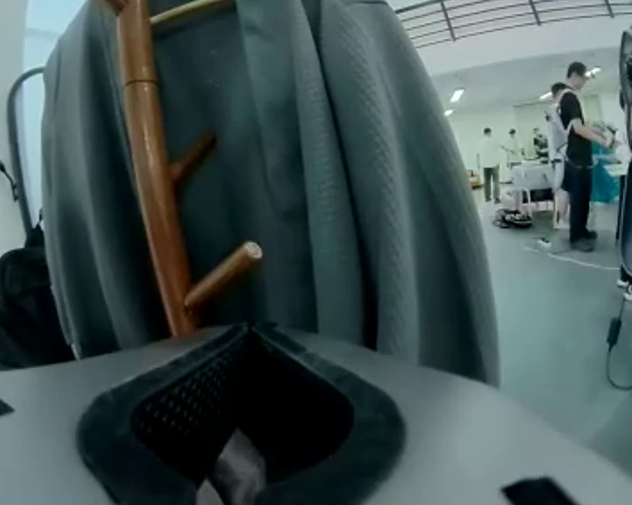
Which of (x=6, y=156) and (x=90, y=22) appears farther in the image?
(x=6, y=156)

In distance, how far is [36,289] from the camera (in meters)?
0.39

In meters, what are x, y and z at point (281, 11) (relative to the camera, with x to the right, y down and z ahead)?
(-0.017, -0.173, 0.146)

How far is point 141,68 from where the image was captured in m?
0.16

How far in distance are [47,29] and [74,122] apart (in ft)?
3.52

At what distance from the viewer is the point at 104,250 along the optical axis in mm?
236

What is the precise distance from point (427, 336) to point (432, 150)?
131 mm

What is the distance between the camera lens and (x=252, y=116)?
7.50 inches

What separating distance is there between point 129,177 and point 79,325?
0.22 m

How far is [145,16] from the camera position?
146 millimetres

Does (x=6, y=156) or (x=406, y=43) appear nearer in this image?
(x=406, y=43)

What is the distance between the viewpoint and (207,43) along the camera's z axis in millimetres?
178

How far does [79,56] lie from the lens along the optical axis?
0.560 ft

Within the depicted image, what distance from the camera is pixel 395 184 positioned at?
16.2cm

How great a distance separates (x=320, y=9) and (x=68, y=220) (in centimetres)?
36.0

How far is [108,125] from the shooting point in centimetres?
20.5

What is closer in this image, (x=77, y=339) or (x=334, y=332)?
(x=334, y=332)

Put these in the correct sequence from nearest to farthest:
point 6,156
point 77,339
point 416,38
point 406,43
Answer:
point 406,43 → point 77,339 → point 6,156 → point 416,38

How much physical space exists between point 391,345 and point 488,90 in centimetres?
585.0

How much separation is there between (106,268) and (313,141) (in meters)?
0.26

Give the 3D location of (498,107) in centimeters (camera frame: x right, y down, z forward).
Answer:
(359.3, -246.8, 431.5)

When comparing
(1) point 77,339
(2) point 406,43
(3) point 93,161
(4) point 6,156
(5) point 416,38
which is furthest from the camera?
(5) point 416,38

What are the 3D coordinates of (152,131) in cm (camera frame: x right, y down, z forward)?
(-13.2, -9.6, 17.6)
